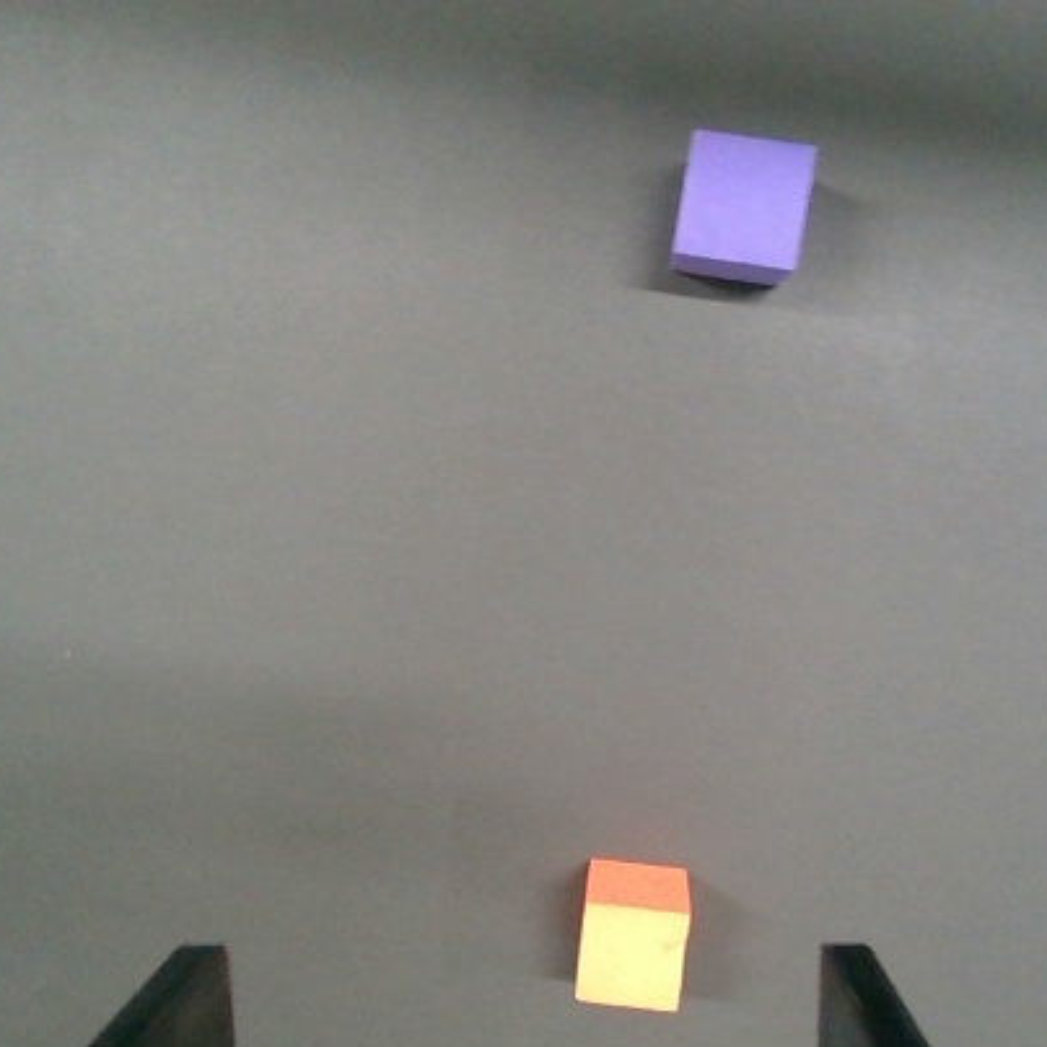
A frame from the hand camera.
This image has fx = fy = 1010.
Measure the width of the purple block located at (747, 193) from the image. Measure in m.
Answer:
Just about 0.062 meters.
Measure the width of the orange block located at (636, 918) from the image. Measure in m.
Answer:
Just about 0.058 meters.
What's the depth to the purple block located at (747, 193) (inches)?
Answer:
The depth is 20.0 inches.
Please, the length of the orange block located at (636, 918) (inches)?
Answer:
I'd guess 3.3 inches.
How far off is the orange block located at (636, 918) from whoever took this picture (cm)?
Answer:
The orange block located at (636, 918) sits about 57.1 centimeters away.
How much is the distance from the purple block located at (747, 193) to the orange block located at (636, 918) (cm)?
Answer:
Somewhere around 39.6 centimeters.
